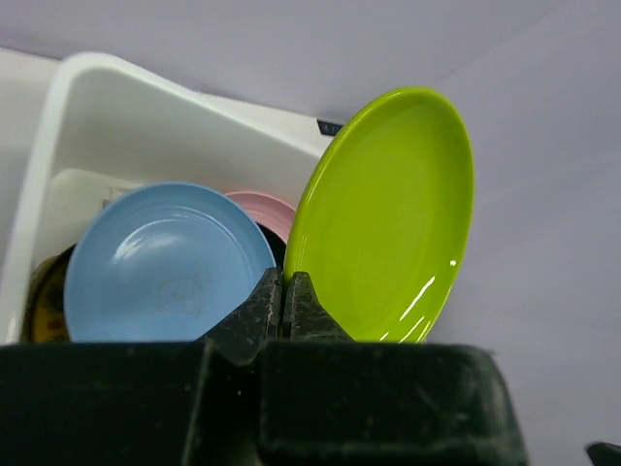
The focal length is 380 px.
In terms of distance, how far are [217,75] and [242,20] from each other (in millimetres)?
101

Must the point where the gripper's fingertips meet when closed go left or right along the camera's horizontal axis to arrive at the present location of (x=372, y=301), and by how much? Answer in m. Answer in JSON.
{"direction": "right", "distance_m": 0.044}

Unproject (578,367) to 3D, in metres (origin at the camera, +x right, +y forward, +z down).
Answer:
(0.451, 0.616, 0.214)

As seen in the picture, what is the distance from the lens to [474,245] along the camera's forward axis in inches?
28.04

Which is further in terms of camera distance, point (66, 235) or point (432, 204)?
point (66, 235)

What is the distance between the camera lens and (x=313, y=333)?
8.5 cm

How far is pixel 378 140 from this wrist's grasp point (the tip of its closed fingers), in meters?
0.080

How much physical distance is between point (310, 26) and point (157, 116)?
0.878 feet

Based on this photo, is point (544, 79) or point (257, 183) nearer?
point (257, 183)

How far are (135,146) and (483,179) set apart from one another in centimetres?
59.1

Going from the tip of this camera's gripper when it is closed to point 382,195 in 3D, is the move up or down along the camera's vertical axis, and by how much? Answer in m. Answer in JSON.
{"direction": "up", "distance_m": 0.038}

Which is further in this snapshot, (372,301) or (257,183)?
(257,183)

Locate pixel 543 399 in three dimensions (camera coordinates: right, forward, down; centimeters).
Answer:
(41.9, 65.5, 28.3)

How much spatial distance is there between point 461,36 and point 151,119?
51.6cm

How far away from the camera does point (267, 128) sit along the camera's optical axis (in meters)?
0.381

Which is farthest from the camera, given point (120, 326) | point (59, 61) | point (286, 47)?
point (286, 47)

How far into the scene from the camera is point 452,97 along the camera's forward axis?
0.718 metres

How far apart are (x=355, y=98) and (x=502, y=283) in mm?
433

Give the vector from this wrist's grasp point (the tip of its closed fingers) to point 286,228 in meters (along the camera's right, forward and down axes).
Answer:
(-0.015, 0.333, -0.027)

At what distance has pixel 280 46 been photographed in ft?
1.679

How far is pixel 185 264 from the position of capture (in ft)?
1.171

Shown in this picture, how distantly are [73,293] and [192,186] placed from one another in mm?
133

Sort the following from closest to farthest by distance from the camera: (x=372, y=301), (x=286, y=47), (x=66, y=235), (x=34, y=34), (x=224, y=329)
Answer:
(x=224, y=329) → (x=372, y=301) → (x=66, y=235) → (x=34, y=34) → (x=286, y=47)

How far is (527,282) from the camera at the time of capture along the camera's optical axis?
657mm

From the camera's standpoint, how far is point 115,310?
0.303 meters

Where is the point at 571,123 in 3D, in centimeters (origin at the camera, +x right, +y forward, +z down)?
(42.5, 59.5, -17.8)

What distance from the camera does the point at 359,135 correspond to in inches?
6.48
